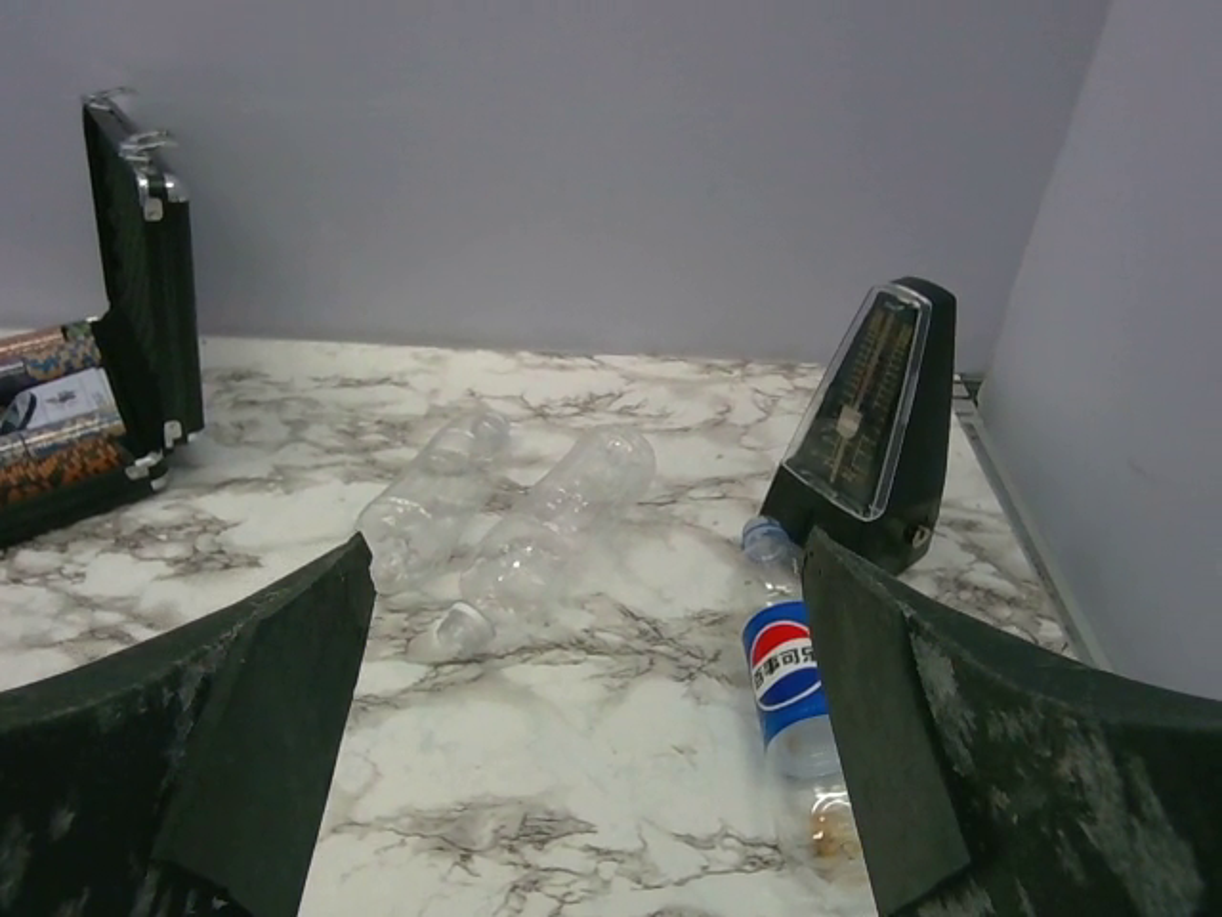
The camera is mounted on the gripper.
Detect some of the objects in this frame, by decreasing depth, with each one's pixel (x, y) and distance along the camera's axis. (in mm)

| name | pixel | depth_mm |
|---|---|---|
| open black case | [146, 339] | 659 |
| clear plastic bottle | [413, 528] | 567 |
| black metronome | [865, 465] | 472 |
| clear plastic bottle | [518, 574] | 466 |
| clear plastic bottle | [808, 807] | 392 |
| Pepsi bottle | [789, 696] | 388 |

